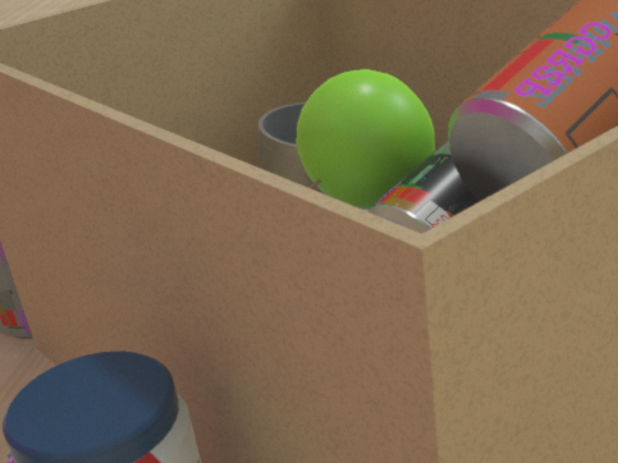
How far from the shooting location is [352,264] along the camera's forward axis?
0.996 ft

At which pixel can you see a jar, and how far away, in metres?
(109,461), 0.365 metres

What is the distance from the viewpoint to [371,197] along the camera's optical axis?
48.1 cm

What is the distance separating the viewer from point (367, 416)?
1.101ft

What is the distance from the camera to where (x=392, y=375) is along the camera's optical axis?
31.1 centimetres

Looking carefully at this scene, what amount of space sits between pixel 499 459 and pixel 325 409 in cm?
7.0

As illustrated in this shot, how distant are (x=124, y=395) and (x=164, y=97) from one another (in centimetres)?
31.7

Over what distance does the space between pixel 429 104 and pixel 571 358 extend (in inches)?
14.21

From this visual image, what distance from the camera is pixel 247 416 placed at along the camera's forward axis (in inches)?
16.58

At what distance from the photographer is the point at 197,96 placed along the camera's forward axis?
676 mm

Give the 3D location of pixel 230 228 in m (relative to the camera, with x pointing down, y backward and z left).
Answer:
(-0.001, -0.361, 0.030)

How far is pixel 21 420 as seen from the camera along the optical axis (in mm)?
384

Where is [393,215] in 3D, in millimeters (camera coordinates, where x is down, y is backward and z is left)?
(-8, -430, -40)

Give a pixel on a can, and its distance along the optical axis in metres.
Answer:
(576,83), 0.376 metres

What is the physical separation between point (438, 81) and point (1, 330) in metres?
0.361

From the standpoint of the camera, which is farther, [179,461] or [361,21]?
[361,21]

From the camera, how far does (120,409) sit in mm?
380
